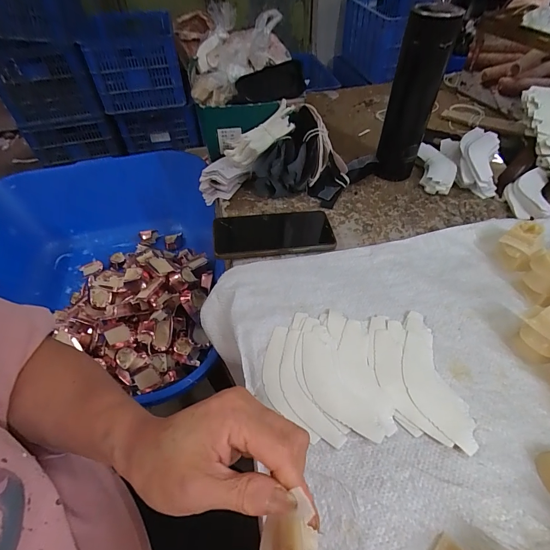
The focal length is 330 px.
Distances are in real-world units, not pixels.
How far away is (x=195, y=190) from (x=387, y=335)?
580mm

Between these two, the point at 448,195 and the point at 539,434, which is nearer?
the point at 539,434

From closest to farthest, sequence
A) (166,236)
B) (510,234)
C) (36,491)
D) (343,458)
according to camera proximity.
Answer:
(36,491), (343,458), (510,234), (166,236)

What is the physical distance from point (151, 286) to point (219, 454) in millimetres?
376

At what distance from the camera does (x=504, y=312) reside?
380mm

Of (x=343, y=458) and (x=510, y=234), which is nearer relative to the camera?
(x=343, y=458)

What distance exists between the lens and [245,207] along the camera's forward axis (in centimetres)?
51.1

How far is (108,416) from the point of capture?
0.23 meters

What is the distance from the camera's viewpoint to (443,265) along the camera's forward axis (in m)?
0.43

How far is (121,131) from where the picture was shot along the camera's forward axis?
1670 millimetres

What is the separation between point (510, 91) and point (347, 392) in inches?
30.46

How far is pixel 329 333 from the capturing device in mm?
356

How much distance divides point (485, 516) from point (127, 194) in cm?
84.6

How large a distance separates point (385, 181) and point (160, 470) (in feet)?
1.74

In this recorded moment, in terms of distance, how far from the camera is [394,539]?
0.807ft

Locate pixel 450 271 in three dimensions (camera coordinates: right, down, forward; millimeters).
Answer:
(223, -4, 421)

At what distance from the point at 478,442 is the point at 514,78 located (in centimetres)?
75.3

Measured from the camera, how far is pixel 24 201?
75.0 centimetres

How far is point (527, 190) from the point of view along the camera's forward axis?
514 mm

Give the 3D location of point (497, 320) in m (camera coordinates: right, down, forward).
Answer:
(0.250, 0.051, 0.374)

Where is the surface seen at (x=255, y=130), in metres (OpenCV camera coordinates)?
(-0.030, -0.221, 0.508)

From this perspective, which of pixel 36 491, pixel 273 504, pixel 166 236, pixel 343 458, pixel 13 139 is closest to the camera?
pixel 273 504

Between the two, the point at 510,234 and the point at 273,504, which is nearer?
the point at 273,504
